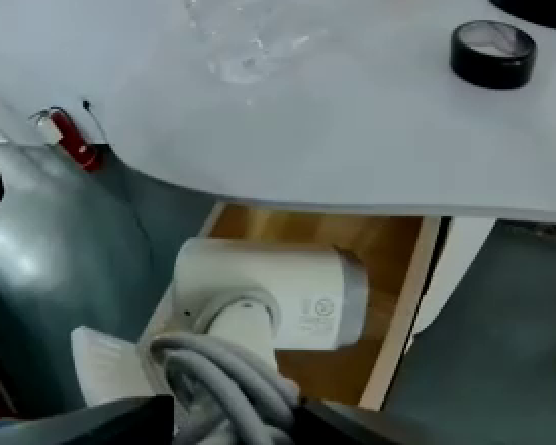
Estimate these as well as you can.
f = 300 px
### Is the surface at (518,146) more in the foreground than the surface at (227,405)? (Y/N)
N

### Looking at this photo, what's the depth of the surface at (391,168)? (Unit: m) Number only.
0.156

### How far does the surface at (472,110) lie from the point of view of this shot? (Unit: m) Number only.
0.162

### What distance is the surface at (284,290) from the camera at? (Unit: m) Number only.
0.135

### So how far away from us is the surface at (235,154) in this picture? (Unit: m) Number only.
0.199

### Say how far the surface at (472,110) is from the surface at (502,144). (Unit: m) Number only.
0.030

